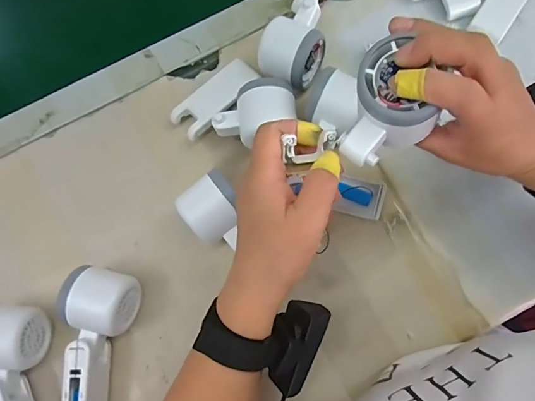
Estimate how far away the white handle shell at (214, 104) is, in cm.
43.1
